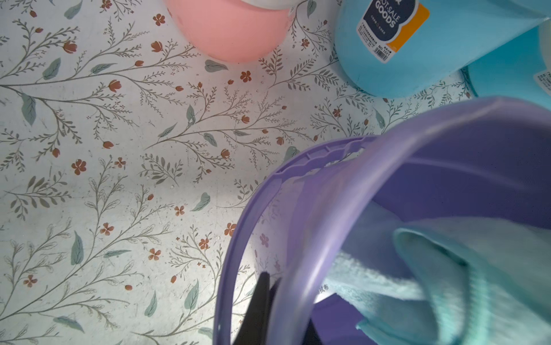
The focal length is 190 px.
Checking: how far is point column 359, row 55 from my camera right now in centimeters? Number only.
24.1
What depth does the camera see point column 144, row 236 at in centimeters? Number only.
23.4
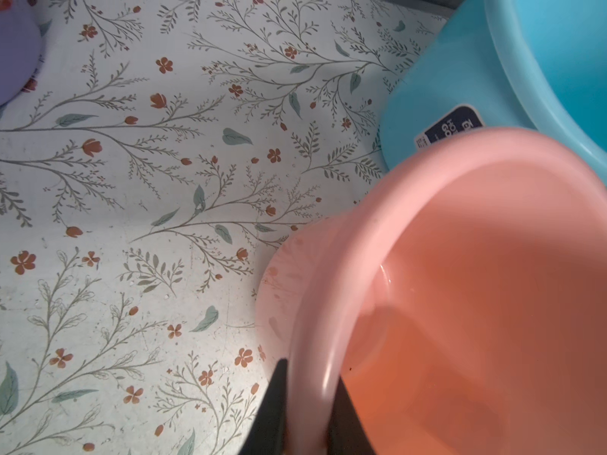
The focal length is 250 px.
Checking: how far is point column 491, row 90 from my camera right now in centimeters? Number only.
18.5
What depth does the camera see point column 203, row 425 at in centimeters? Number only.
22.8
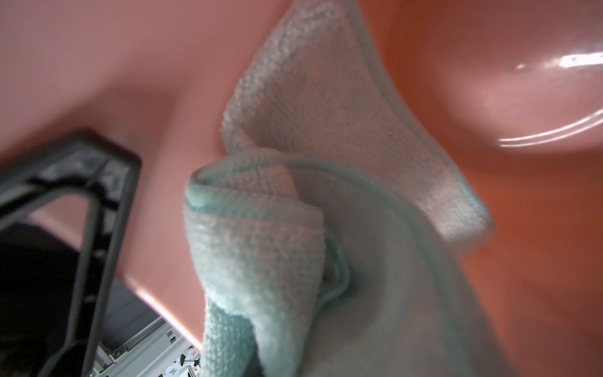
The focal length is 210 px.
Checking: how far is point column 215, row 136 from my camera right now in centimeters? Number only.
7.9
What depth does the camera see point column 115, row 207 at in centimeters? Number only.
6.3
